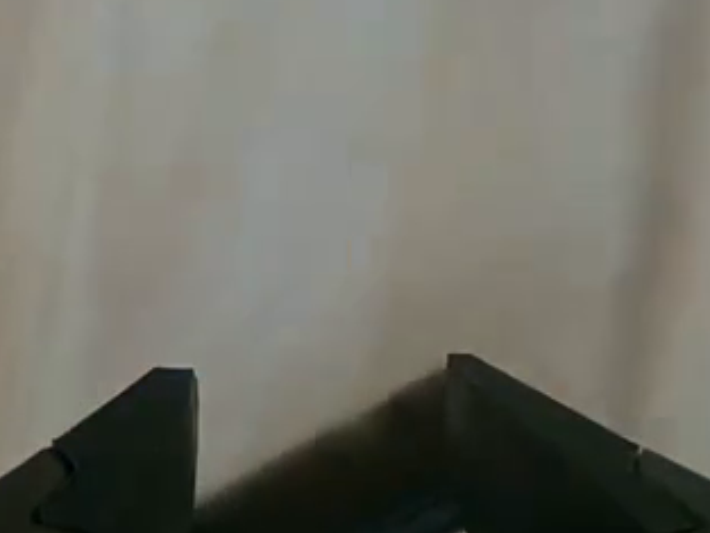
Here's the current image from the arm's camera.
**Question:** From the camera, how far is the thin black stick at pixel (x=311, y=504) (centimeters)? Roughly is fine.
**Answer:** 16 centimeters

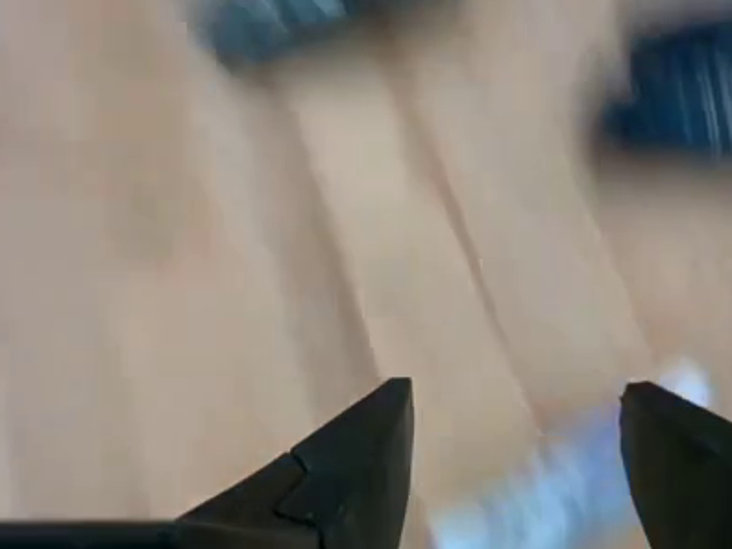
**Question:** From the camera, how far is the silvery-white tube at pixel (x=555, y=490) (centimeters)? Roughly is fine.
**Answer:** 18 centimeters

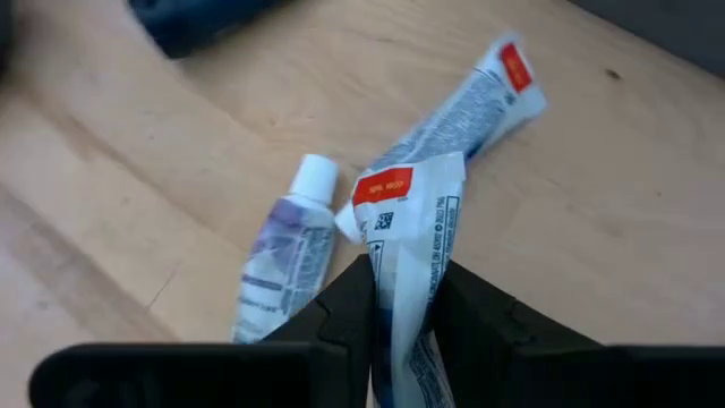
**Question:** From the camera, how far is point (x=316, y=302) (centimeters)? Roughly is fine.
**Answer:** 7 centimeters

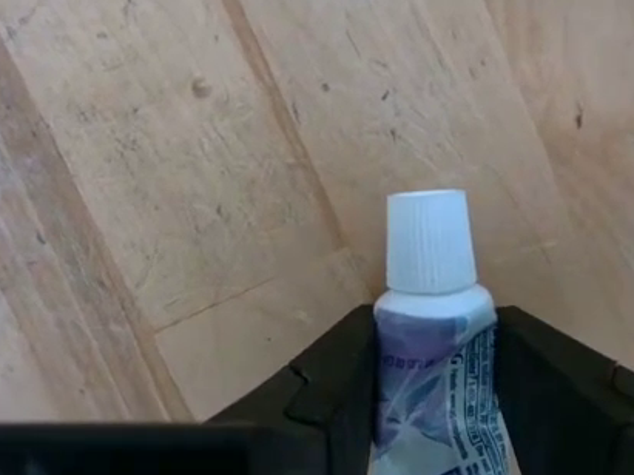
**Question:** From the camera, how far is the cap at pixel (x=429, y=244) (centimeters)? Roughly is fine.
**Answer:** 9 centimeters

